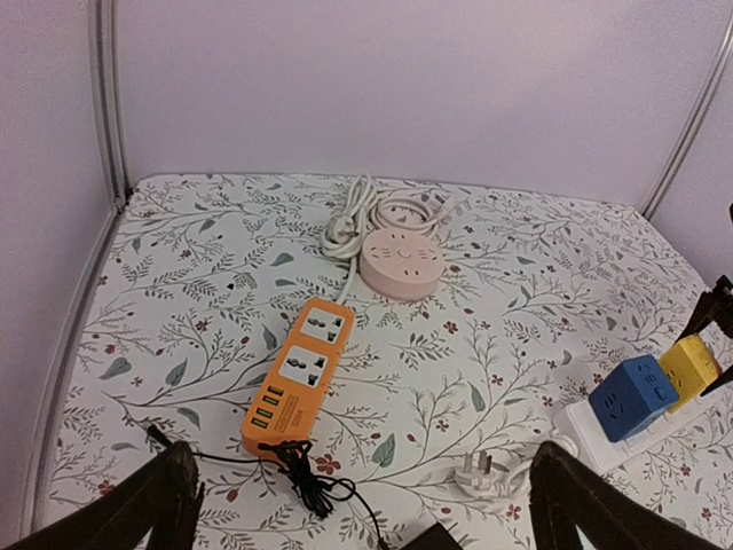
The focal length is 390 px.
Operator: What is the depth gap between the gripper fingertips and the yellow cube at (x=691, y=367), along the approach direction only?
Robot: roughly 16 cm
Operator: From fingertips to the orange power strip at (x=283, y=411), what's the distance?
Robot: roughly 21 cm
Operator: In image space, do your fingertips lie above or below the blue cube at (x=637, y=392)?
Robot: below
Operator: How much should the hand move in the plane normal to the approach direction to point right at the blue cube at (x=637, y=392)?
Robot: right by 25 cm and down by 13 cm
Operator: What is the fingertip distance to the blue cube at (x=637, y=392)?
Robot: roughly 31 cm
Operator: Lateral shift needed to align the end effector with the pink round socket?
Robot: right by 4 cm
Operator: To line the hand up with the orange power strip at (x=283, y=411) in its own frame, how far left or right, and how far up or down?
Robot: left by 6 cm and down by 13 cm
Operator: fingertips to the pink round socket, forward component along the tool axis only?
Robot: roughly 34 cm
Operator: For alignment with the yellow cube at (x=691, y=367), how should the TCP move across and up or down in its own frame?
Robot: right by 33 cm and down by 12 cm
